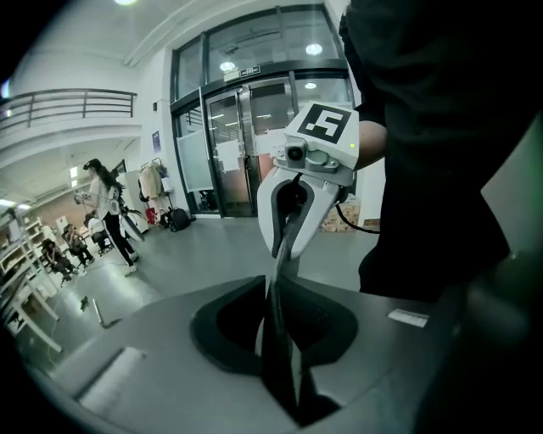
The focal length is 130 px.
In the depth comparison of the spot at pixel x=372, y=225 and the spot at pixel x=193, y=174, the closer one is the spot at pixel x=372, y=225.
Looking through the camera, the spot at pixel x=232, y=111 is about 5 ft away.
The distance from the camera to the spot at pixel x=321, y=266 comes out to 4 ft.
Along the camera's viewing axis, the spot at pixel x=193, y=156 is 7 ft out.
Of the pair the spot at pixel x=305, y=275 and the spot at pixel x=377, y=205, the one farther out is the spot at pixel x=377, y=205.
